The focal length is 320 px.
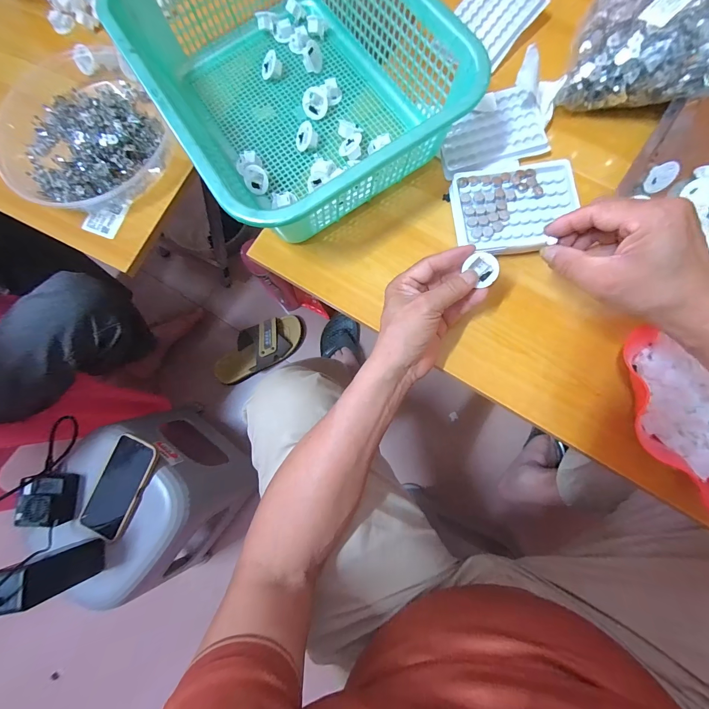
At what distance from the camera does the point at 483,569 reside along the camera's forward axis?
0.403 m

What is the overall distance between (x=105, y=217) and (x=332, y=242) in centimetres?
31.1

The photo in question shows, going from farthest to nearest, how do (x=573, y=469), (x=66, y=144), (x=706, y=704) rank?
(x=573, y=469)
(x=66, y=144)
(x=706, y=704)

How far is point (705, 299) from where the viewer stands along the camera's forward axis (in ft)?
0.736

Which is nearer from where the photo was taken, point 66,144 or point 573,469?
point 66,144

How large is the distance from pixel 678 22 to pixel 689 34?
1.8cm

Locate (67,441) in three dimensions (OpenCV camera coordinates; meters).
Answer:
(-0.536, 0.162, 0.594)

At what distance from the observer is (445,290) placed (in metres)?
0.296

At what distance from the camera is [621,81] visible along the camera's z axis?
1.169ft

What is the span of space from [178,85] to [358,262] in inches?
13.97

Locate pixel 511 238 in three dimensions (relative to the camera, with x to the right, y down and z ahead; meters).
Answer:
(0.175, -0.130, 0.355)

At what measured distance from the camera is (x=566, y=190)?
0.358 metres

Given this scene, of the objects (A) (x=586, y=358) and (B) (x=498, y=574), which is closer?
(A) (x=586, y=358)

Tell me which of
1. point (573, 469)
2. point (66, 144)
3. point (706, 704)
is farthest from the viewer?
point (573, 469)

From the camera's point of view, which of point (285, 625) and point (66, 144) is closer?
point (285, 625)

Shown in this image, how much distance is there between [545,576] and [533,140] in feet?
1.764

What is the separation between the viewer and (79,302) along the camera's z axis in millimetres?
540

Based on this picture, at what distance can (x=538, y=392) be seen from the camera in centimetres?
34.9

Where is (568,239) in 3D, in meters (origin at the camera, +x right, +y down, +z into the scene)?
(0.191, -0.103, 0.284)

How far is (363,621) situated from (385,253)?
1.376ft

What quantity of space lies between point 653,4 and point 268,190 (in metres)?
0.457

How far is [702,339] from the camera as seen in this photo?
0.751ft

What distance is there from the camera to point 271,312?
0.877 metres
